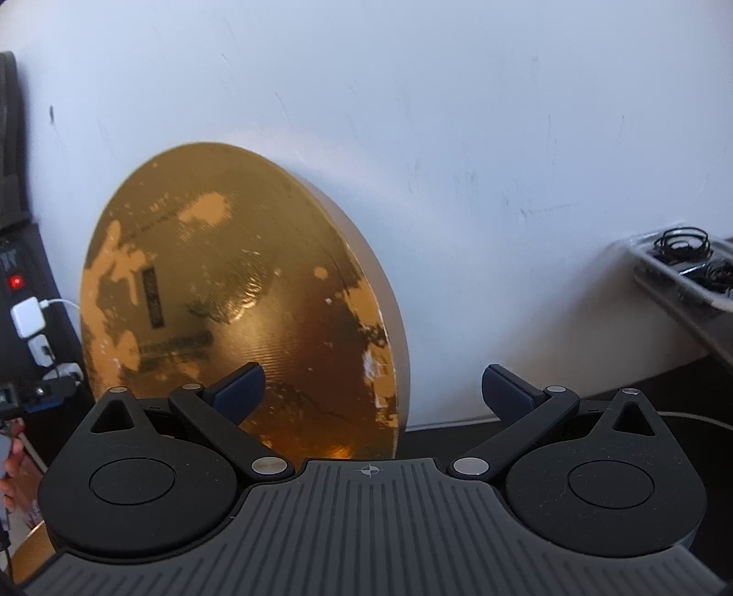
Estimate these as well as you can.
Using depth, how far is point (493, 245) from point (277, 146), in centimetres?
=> About 18.6 centimetres, straight-line.
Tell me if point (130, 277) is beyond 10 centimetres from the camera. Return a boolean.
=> true
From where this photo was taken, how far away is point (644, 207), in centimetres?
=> Point (644, 207) sits about 20.1 centimetres away.
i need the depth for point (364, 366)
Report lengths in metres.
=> 0.186 metres or so.
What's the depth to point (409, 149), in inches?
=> It's 9.1 inches away.
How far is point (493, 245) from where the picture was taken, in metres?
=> Its depth is about 0.243 metres.
